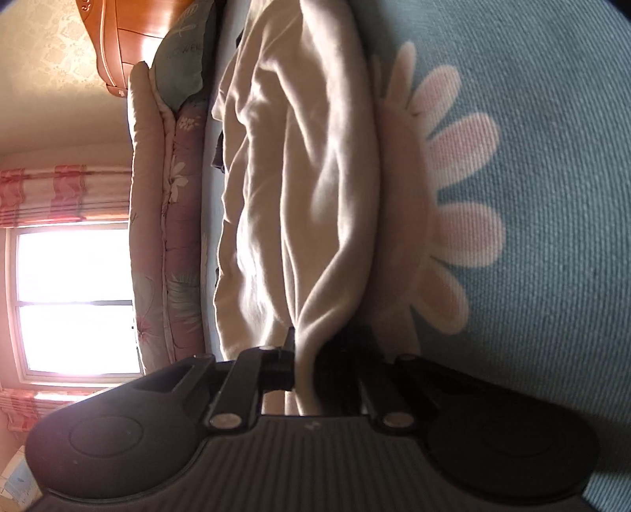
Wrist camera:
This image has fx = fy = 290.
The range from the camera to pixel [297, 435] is 6 cm.
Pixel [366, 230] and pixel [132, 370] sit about 272 cm from each other.
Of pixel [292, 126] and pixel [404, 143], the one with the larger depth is pixel [292, 126].
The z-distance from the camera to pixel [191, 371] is 8 cm.
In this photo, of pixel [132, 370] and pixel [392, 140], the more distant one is pixel [132, 370].
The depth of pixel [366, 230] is 10 cm.
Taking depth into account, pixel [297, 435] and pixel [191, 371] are 4 cm apart.
